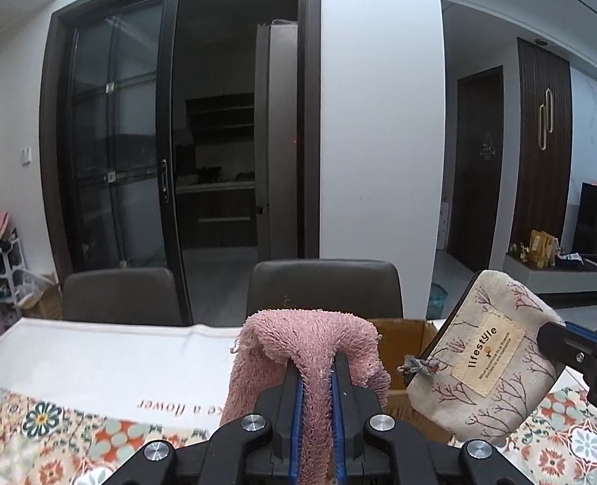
How far does pixel (x=132, y=137) lie from the point of view of this shot? I need it in centimeters. -> About 141 cm
Compute the depth of pixel (x=457, y=76) in camera coordinates. I need it in centimeters. -> About 292 cm
What depth would a depth sensor at the camera report for pixel (x=304, y=30)? I need it in centimeters. -> About 120 cm
